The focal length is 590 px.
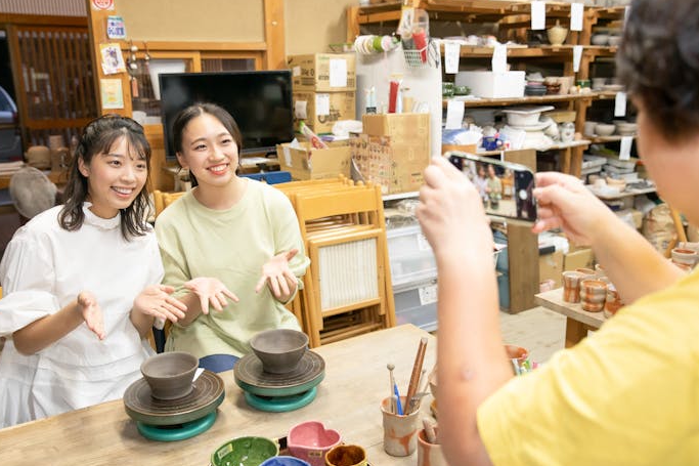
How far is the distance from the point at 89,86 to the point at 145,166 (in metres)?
5.72

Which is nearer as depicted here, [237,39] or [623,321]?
[623,321]

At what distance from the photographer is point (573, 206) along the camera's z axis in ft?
3.06

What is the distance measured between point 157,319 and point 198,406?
1.64 ft

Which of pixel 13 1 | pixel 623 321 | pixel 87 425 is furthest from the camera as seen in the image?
pixel 13 1

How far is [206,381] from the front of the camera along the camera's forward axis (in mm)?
1358

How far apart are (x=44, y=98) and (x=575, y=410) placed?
23.5 feet

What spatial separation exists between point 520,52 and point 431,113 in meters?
1.10

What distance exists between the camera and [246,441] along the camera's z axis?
1146 mm

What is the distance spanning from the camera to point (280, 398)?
1.33 meters

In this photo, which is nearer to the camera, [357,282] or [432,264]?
[357,282]

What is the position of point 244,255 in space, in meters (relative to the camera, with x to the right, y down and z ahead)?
(-0.35, 0.08, 1.98)

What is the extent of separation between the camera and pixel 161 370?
1328 mm

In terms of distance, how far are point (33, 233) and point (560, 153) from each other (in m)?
3.88

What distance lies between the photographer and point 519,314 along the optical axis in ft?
12.6

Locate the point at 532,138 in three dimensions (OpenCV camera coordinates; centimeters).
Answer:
(130, -67, 414)

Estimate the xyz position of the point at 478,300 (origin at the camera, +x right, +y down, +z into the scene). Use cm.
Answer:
(15, 8, 67)

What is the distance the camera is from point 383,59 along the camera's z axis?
12.3ft

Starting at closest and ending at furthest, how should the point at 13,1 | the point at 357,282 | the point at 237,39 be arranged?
the point at 357,282
the point at 237,39
the point at 13,1

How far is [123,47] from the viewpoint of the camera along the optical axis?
3.44 meters

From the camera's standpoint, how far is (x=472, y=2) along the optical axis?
3710mm

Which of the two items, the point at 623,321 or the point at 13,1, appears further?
the point at 13,1

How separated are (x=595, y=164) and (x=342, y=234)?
3073 mm
